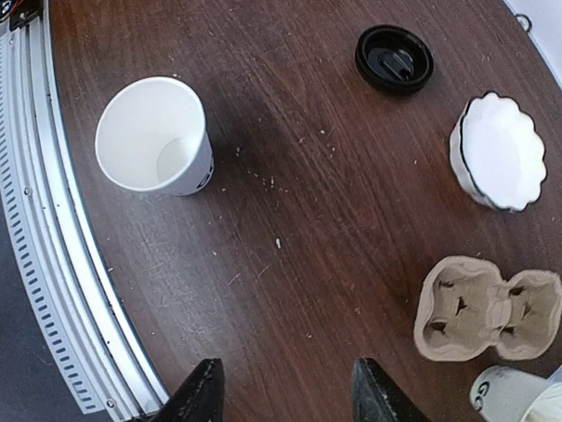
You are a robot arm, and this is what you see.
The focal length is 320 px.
What depth does the camera see the surface at (276, 415) at? 29.2 cm
Please report the distance between the lens and the surface at (169, 270). 30.6 cm
the surface at (419, 356) further than 50 cm from cam
Reply YES or NO. NO
depth of the surface at (179, 257) 30.7 cm
